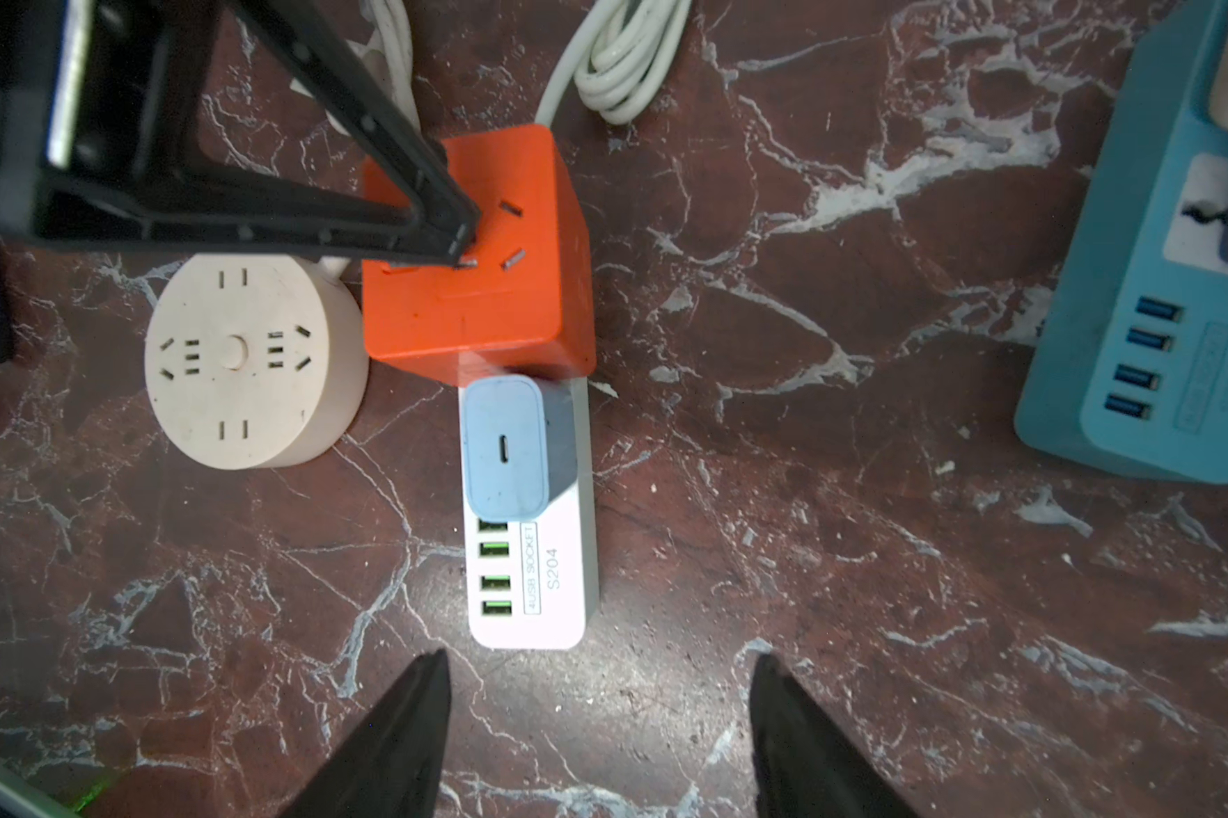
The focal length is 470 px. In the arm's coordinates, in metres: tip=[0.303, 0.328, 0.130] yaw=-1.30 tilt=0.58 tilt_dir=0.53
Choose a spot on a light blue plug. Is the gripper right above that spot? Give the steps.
Light blue plug: at (506, 444)
Spot straight below the gripper: (637, 561)
Gap right in the picture ≈ -0.036 m
Gap up in the picture ≈ 0.046 m
Picture right, in the arm's axes = (cos(yaw), sin(yaw)) = (cos(-1.30), sin(-1.30)) = (0.267, -0.964)
Picture up, in the arm's axes = (-sin(yaw), cos(yaw)) = (0.964, 0.267)
Move = gap right × picture right + gap up × picture up = -0.036 × (0.267, -0.964) + 0.046 × (0.964, 0.267) = (0.035, 0.047) m
Goal = tip + move = (0.303, 0.328) + (0.035, 0.047) = (0.338, 0.375) m
Length of the move = √(0.035² + 0.047²) = 0.059 m
Lined up (within 0.02 m)? 0.059 ≥ 0.02, so no
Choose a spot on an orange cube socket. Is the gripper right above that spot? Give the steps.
Orange cube socket: at (485, 289)
Spot straight below the gripper: (637, 561)
Gap right in the picture ≈ -0.036 m
Gap up in the picture ≈ 0.085 m
Picture right, in the arm's axes = (cos(yaw), sin(yaw)) = (cos(-1.30), sin(-1.30)) = (0.267, -0.964)
Picture up, in the arm's axes = (-sin(yaw), cos(yaw)) = (0.964, 0.267)
Move = gap right × picture right + gap up × picture up = -0.036 × (0.267, -0.964) + 0.085 × (0.964, 0.267) = (0.072, 0.057) m
Goal = tip + move = (0.303, 0.328) + (0.072, 0.057) = (0.375, 0.385) m
Length of the move = √(0.072² + 0.057²) = 0.092 m
Lined up (within 0.02 m)? 0.092 ≥ 0.02, so no
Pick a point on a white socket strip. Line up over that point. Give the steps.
White socket strip: at (549, 578)
Spot straight below the gripper: (637, 561)
Gap right in the picture ≈ -0.033 m
Gap up in the picture ≈ -0.002 m
Picture right, in the arm's axes = (cos(yaw), sin(yaw)) = (cos(-1.30), sin(-1.30)) = (0.267, -0.964)
Picture up, in the arm's axes = (-sin(yaw), cos(yaw)) = (0.964, 0.267)
Move = gap right × picture right + gap up × picture up = -0.033 × (0.267, -0.964) + (-0.002) × (0.964, 0.267) = (-0.011, 0.031) m
Goal = tip + move = (0.303, 0.328) + (-0.011, 0.031) = (0.292, 0.359) m
Length of the move = √((-0.011)² + 0.031²) = 0.033 m
Already lined up (within 0.02 m)? 0.033 ≥ 0.02, so no
